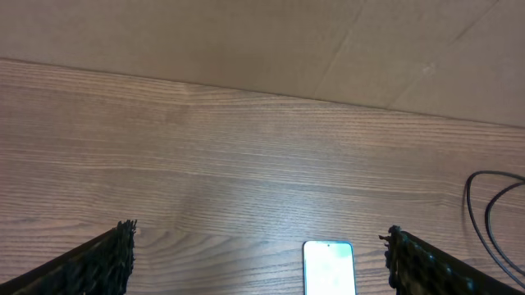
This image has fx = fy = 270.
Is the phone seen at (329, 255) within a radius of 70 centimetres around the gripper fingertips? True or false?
true
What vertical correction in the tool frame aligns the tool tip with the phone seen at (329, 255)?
down 24.6 centimetres
